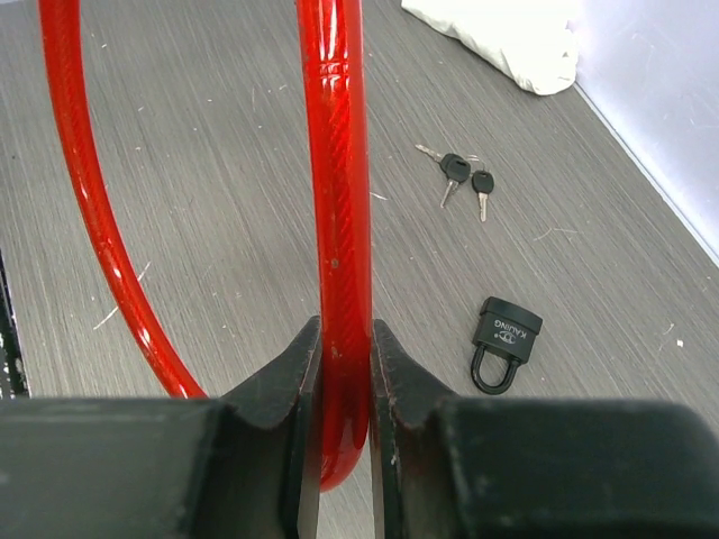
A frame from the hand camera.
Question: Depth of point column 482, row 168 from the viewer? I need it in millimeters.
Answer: About 521 mm.

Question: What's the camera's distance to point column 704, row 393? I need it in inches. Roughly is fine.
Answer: About 17 in.

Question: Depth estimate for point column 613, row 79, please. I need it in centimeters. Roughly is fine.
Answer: About 56 cm.

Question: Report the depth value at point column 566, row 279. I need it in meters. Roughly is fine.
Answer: About 0.48 m.

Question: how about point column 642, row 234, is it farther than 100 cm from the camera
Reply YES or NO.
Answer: NO.

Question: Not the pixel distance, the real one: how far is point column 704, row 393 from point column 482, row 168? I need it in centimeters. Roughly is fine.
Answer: About 33 cm.

